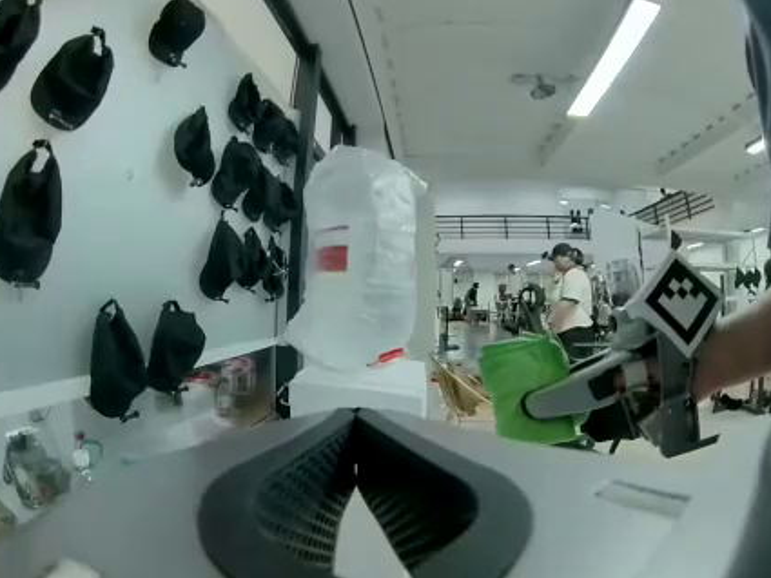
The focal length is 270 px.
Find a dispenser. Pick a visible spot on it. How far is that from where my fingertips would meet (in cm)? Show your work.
Where the fingertips would meet: pixel (371, 398), depth ≈ 11.0 cm
Dispenser: pixel (356, 395), depth ≈ 48.9 cm
Ahead = object depth − fingertip depth = 48.9 − 11.0 = 37.9 cm
Right of the fingertips ≈ 0.0 cm
Down from the fingertips ≈ 17.8 cm
Distance = √(ahead² + right² + down²) = √(37.9² + 0.0² + 17.8²) = 41.9 cm
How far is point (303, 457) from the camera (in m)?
0.073
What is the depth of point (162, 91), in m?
0.613
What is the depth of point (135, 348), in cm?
51.8
